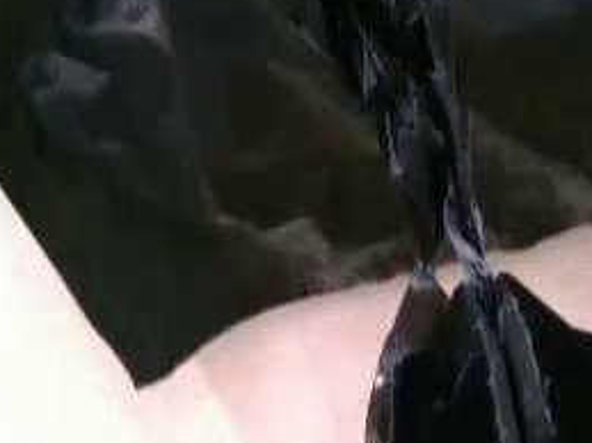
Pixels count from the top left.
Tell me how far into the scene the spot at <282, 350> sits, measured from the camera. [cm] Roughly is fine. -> about 34 cm
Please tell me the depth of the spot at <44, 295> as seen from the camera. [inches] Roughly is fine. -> about 14 in
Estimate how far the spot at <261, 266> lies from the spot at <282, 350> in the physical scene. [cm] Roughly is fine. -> about 6 cm
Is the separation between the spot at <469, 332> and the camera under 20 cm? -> yep
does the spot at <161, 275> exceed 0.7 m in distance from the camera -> nope
